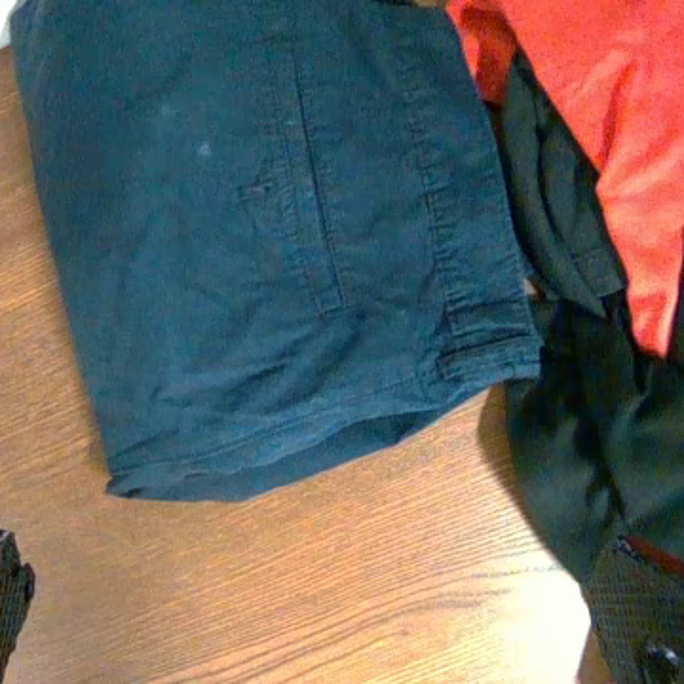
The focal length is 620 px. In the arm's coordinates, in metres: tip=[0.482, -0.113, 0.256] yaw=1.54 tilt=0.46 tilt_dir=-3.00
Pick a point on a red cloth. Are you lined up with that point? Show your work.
Red cloth: at (658, 69)
Where the gripper would land: (346, 420)
Error right in the image ≈ 0.155 m
Error up in the image ≈ 0.177 m
Image right, in the arm's axes = (cos(yaw), sin(yaw)) = (cos(1.54), sin(1.54)) = (0.031, 1.000)
Image up, in the arm's axes = (-sin(yaw), cos(yaw)) = (-1.000, 0.031)
Move = error right × image right + error up × image up = 0.155 × (0.031, 1.000) + 0.177 × (-1.000, 0.031) = (-0.172, 0.160) m
New position = tip + move = (0.482, -0.113) + (-0.172, 0.160) = (0.310, 0.047) m
Length of the move = √((-0.172)² + 0.160²) = 0.235 m
Lined up (within 0.02 m)? 0.235 ≥ 0.02, so no
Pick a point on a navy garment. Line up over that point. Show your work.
Navy garment: at (268, 173)
Where the gripper would land: (346, 420)
Error right in the image ≈ -0.039 m
Error up in the image ≈ 0.125 m
Image right, in the arm's axes = (cos(yaw), sin(yaw)) = (cos(1.54), sin(1.54)) = (0.031, 1.000)
Image up, in the arm's axes = (-sin(yaw), cos(yaw)) = (-1.000, 0.031)
Move = error right × image right + error up × image up = -0.039 × (0.031, 1.000) + 0.125 × (-1.000, 0.031) = (-0.126, -0.035) m
New position = tip + move = (0.482, -0.113) + (-0.126, -0.035) = (0.356, -0.148) m
Length of the move = √((-0.126)² + (-0.035)²) = 0.131 m
Lined up before the move (within 0.02 m)? 0.131 ≥ 0.02, so no
